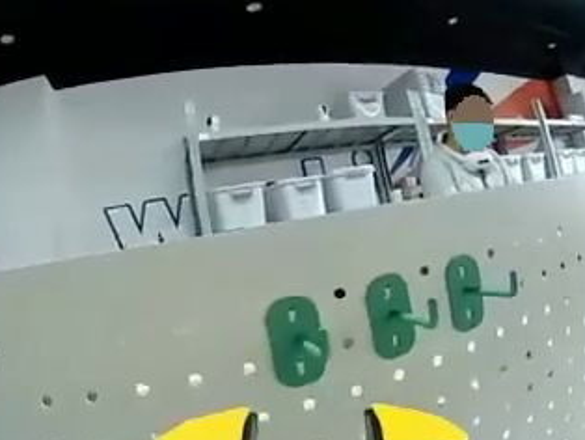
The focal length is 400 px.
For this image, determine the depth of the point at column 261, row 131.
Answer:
about 2.28 m
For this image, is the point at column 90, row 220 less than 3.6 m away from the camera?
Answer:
yes
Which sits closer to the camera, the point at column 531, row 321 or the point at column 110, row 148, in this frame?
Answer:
the point at column 531, row 321
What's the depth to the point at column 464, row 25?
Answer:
about 2.81 m
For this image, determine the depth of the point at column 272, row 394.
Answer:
about 0.18 m
